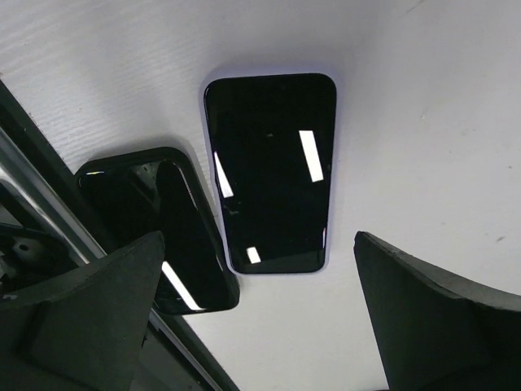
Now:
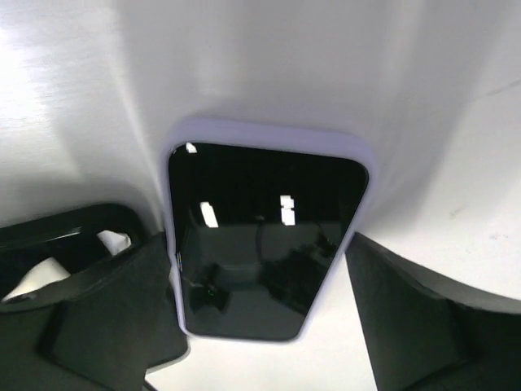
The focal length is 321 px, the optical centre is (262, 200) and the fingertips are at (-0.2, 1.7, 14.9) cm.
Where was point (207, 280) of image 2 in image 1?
[241, 204]
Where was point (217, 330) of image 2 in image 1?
[259, 267]
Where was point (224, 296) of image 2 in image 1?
[258, 223]
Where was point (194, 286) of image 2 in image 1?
[233, 213]
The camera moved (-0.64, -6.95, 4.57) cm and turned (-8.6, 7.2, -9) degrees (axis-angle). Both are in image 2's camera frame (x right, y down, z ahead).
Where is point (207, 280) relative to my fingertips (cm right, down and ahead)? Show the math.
Match in image 1: (241, 204)
Lens distortion: small
Without the rotation = (241, 204) rotated by (8.6, -7.2, 9) degrees = (203, 149)
Shift in y = 149 - 280 = -131 px
Pixels from centre = 149 - 200 = -51 px
Depth = (focal length * move down - pixels from centre * move ahead) / shift = (321 * (-6.95) - (-51) * 4.57) / (-131) = (-2230.95 - (-233.07)) / (-131) = -1997.88 / (-131) = 15.3 cm
Right of the camera = (x - centre x) * depth / focal length = (207 - 262) * 15.3 / 321 = -2.6 cm
Down from the camera = (y - centre y) * depth / focal length = (280 - 200) * 15.3 / 321 = 3.8 cm
From the fingertips = (right, down, depth) - fingertips = (-2.6, 3.8, 15.3) - (-0.2, 1.7, 14.9) = (-2.4, 2.1, 0.4) cm
Between the fingers? maybe
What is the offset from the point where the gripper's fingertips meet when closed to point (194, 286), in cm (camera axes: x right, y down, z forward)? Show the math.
Match in image 1: (233, 213)
Lens distortion: small
Without the rotation = (233, 213) rotated by (8.6, -7.2, 9) degrees = (194, 157)
Shift in y = 157 - 286 = -129 px
Pixels from centre = 157 - 200 = -43 px
Depth = (focal length * move down - pixels from centre * move ahead) / shift = (321 * (-6.95) - (-43) * 4.57) / (-129) = (-2230.95 - (-196.51)) / (-129) = -2034.44 / (-129) = 15.8 cm
Right of the camera = (x - centre x) * depth / focal length = (194 - 262) * 15.8 / 321 = -3.3 cm
Down from the camera = (y - centre y) * depth / focal length = (286 - 200) * 15.8 / 321 = 4.2 cm
From the fingertips = (right, down, depth) - fingertips = (-3.3, 4.2, 15.8) - (-0.2, 1.7, 14.9) = (-3.1, 2.5, 0.9) cm
Between the fingers? no
